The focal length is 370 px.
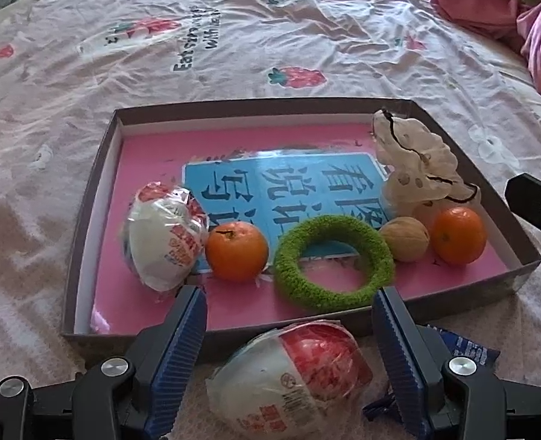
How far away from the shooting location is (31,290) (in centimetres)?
21.0

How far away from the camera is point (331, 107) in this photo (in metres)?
0.353

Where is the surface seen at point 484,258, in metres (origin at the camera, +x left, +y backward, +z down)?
(-0.160, -0.246, 0.031)

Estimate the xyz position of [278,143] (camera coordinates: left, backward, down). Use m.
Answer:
(-0.007, -0.334, -0.069)

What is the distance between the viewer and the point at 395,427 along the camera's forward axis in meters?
0.167

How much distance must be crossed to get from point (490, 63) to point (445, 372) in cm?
73.3

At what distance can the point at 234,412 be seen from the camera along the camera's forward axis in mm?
145

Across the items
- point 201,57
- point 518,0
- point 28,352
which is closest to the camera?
point 28,352

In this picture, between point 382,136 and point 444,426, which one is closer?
point 444,426

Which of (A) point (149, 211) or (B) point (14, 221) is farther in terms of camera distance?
(B) point (14, 221)

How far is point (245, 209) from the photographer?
274 mm

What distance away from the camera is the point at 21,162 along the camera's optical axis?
27.9 cm

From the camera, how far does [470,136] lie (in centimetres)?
38.0

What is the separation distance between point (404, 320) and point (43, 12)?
781 mm

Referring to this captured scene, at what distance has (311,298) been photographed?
0.651 ft

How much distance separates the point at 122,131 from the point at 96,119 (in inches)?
1.81

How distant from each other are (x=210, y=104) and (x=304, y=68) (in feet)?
0.606

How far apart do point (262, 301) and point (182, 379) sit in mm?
130

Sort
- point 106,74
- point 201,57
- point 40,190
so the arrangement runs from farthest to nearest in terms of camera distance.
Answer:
point 201,57 → point 106,74 → point 40,190

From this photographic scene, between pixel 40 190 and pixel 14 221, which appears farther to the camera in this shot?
pixel 40 190

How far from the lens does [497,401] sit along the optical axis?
61 mm

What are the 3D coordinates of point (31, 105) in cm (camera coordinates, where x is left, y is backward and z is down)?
(27.1, -34.2, -12.3)

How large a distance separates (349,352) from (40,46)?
0.580m
